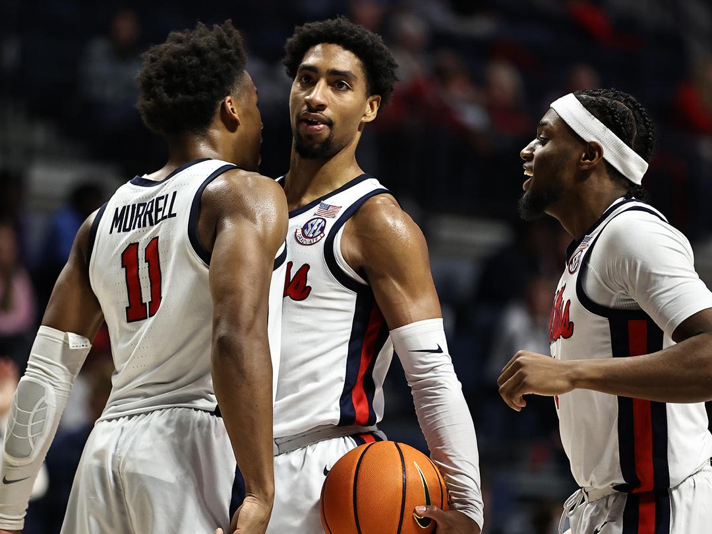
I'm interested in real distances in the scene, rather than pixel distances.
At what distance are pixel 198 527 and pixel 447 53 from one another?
1692cm

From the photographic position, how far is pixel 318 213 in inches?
306

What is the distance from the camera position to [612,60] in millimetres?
25824

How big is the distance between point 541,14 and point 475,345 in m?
8.83

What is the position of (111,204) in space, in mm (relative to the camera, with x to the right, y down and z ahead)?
(-743, -192, 7115)

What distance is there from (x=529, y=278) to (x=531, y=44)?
241 inches

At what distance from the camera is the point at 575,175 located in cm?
758

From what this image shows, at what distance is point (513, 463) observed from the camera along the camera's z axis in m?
19.0

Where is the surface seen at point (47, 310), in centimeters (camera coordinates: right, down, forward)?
(-95, 13, 721)

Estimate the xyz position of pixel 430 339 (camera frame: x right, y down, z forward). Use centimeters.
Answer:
(23, 23, 731)

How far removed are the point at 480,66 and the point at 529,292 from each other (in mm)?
5023

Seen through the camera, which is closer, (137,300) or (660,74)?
(137,300)

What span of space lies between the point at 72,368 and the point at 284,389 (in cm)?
71

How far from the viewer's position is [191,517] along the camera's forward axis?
20.6 ft

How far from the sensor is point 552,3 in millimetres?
28506

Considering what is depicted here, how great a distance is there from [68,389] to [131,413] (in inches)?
24.0

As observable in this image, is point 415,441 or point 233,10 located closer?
point 415,441

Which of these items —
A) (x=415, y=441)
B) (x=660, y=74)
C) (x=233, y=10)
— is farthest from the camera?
(x=660, y=74)

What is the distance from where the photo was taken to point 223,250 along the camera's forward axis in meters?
6.16

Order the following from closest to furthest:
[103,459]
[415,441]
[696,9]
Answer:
1. [103,459]
2. [415,441]
3. [696,9]

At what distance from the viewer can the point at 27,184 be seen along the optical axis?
65.7 ft

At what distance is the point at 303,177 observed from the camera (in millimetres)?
8123
